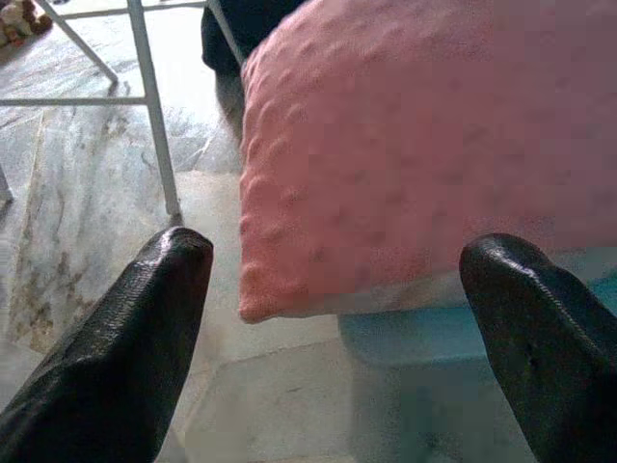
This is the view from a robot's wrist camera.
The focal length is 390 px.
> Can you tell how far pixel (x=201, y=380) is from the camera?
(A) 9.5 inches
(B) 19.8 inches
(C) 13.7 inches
B
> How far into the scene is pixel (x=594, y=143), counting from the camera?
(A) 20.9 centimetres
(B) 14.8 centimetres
B
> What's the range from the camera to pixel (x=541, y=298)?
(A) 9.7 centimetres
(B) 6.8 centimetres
B
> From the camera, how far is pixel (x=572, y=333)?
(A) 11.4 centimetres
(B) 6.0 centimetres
B
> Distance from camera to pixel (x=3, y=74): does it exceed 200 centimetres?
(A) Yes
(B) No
B
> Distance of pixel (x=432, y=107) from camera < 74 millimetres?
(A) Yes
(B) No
B
